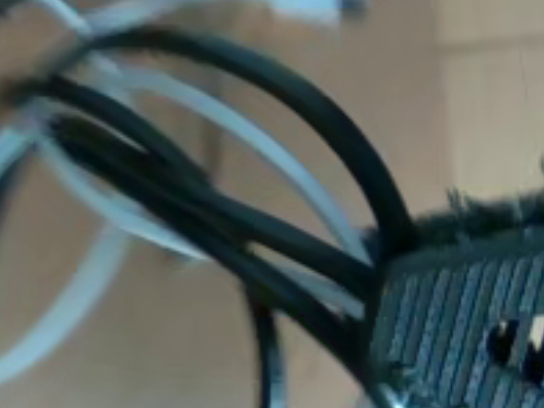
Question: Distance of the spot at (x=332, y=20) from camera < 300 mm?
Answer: no

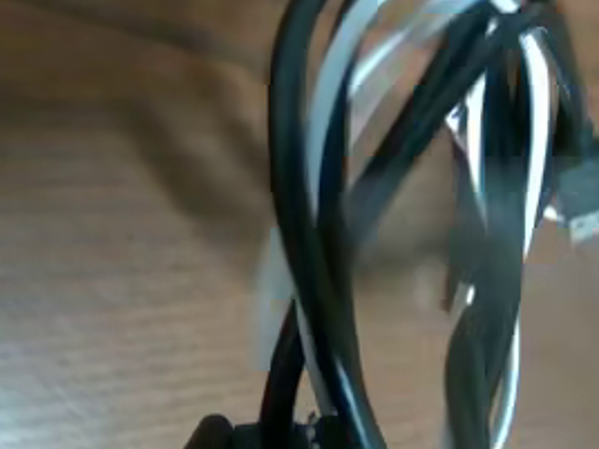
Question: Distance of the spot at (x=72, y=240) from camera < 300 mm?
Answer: yes

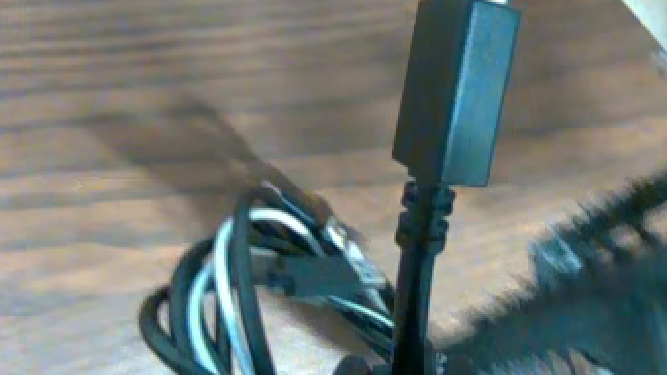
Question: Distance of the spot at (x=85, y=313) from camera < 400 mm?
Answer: yes

